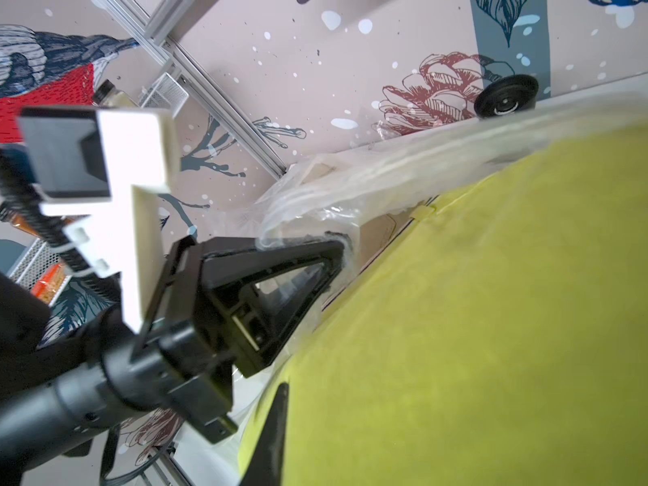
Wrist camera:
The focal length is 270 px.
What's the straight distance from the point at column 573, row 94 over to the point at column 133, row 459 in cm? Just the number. 103.3
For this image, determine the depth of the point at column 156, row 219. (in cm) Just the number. 12.6
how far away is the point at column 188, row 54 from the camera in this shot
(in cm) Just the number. 60.6
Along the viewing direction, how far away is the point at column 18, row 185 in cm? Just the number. 9.5
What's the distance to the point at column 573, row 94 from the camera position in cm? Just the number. 45.8
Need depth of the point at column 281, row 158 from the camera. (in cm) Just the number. 83.1
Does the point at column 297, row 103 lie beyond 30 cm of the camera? Yes.
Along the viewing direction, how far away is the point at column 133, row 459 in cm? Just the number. 55.1
